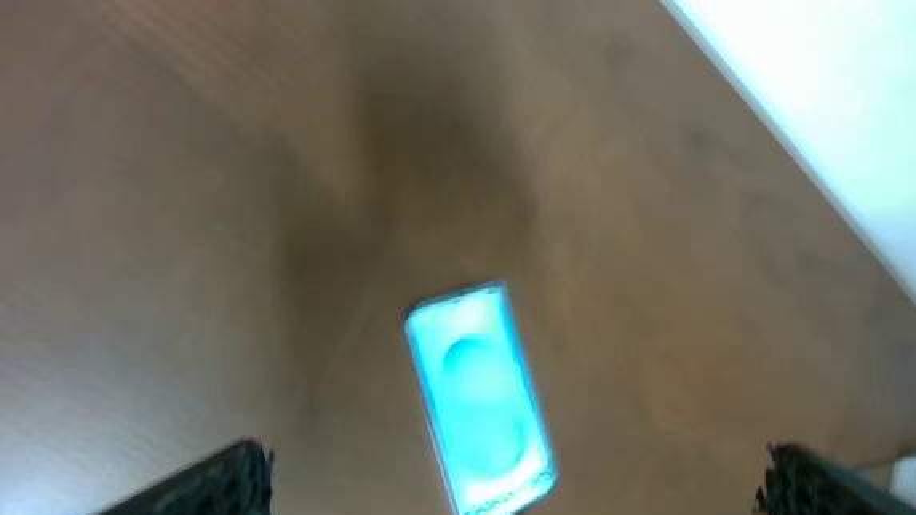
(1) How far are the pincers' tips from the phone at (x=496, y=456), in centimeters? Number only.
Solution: 25.3
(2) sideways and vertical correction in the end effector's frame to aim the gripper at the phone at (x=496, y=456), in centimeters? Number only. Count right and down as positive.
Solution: (-1.2, 17.3)
